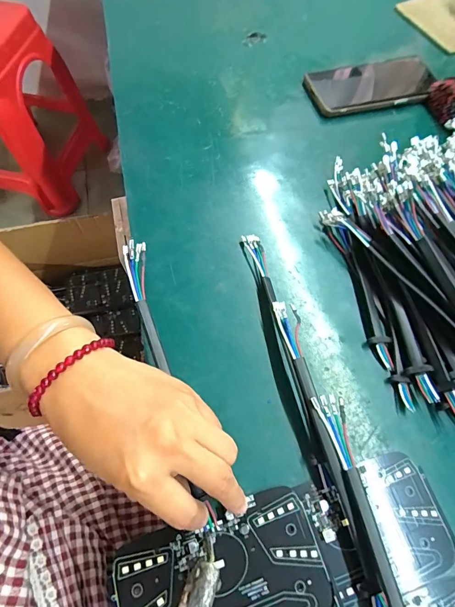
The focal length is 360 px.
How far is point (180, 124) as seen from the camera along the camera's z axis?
41.1 centimetres

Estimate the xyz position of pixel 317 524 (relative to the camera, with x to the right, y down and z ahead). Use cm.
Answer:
(6.2, 15.1, 24.4)

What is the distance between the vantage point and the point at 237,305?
312 millimetres

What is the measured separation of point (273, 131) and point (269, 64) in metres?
0.131

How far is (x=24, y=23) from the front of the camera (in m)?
0.913

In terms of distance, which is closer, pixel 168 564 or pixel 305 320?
pixel 168 564

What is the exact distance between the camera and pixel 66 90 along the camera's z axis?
113.6 centimetres

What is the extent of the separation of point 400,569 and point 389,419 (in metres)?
0.097

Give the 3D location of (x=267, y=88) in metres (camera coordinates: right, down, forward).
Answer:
(0.050, -0.270, 0.447)

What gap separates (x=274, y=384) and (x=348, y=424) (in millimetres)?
64

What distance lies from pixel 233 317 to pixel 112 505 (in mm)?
230

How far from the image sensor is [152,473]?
182mm

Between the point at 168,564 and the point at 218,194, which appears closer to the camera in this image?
the point at 168,564

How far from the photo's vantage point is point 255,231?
34.7cm

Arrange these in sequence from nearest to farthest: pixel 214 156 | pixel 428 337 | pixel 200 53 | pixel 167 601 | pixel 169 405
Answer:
pixel 169 405 → pixel 167 601 → pixel 428 337 → pixel 214 156 → pixel 200 53

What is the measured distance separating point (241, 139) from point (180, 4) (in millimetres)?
286

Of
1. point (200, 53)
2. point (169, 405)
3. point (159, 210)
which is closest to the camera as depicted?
point (169, 405)

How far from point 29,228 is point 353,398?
2.299ft

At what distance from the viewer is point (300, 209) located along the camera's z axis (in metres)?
0.368

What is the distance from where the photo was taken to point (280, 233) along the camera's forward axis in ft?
1.149

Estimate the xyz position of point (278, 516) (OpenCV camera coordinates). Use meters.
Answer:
(0.035, 0.146, 0.243)

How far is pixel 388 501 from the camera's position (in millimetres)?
252

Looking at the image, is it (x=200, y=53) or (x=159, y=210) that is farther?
(x=200, y=53)
